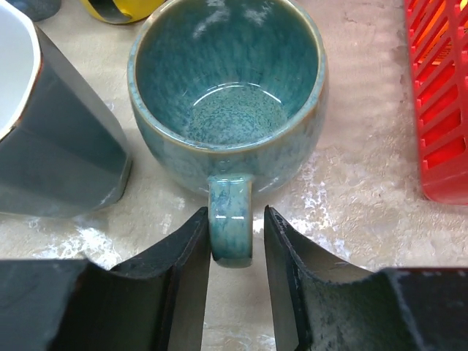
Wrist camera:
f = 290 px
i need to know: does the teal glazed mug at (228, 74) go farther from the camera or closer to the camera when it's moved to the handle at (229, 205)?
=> closer
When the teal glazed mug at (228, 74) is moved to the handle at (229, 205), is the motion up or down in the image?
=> down
